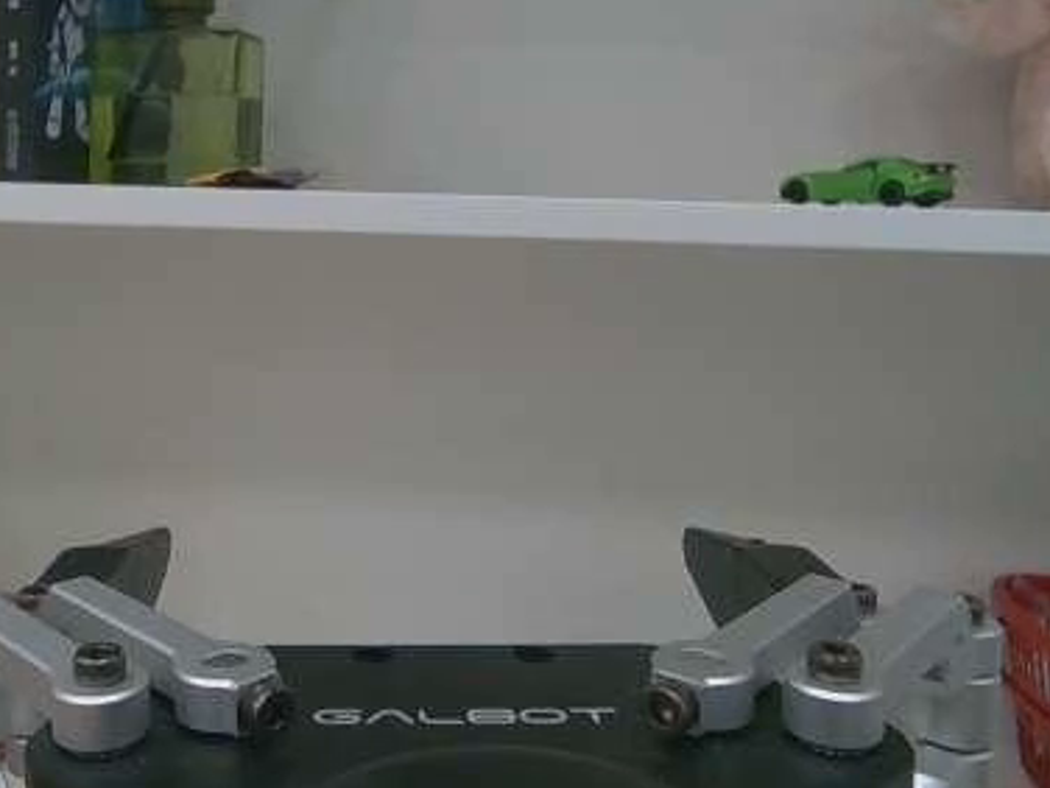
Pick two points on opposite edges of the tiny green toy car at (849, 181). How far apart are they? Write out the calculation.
Actual size ≈ 7.9 cm
Edge pixels: (783, 181), (953, 181)
Size in pixels = 953 − 783 = 170 px
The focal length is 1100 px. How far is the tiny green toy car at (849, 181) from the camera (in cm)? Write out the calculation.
Depth = focal length × actual size ÷ size in pixels = 1100 × 7.9 ÷ 170 = 51.1 cm
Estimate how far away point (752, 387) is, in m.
0.715
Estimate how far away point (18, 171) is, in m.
0.566
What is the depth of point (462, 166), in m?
0.723
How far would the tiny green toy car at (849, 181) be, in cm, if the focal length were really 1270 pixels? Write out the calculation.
Depth = focal length × actual size ÷ size in pixels = 1270 × 7.9 ÷ 170 = 59.0 cm
